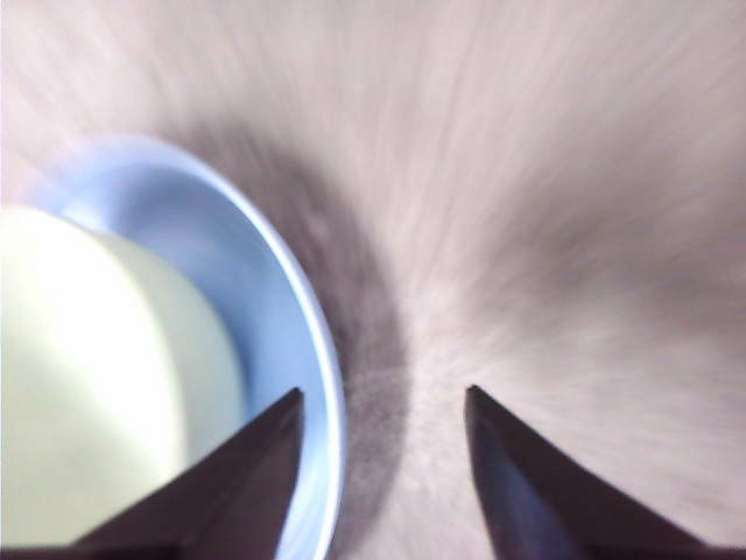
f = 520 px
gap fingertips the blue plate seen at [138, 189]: 15.9 cm
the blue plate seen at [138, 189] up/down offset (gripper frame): up: 2.7 cm
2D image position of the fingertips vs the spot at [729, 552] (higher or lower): higher
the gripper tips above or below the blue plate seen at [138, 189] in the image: below
